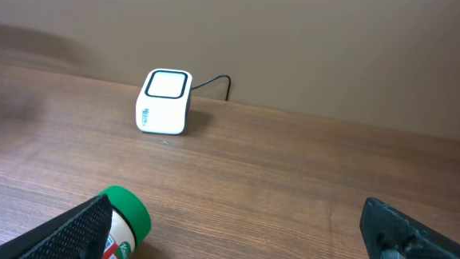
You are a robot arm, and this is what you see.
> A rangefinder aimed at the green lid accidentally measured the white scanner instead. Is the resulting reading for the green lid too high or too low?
too high
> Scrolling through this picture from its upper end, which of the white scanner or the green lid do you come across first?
the white scanner
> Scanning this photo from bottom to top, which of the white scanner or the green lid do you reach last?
the white scanner
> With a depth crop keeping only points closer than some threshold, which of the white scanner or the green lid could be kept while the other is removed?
the green lid
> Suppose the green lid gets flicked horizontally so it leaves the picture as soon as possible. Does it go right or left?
left
